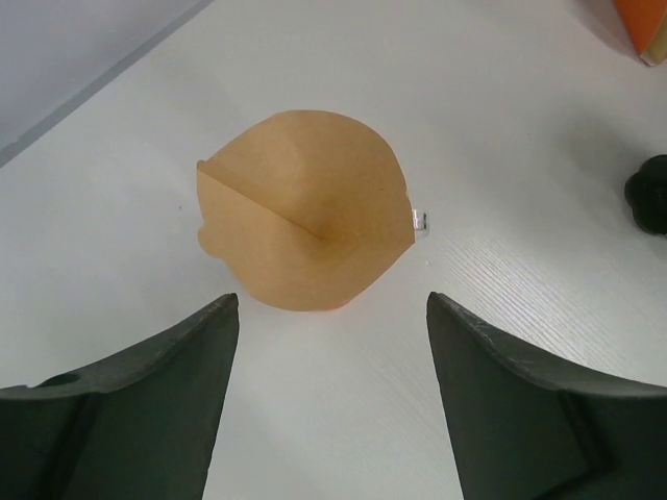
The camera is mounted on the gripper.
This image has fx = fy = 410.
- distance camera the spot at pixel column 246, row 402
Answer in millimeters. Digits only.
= 410
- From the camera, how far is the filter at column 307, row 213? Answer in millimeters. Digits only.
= 272
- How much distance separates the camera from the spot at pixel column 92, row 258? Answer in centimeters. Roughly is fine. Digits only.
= 44
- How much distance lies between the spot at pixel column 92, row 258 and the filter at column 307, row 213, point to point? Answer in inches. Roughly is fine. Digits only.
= 12
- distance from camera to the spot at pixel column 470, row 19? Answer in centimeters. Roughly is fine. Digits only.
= 49
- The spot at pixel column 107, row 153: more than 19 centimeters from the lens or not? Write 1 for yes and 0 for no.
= 1
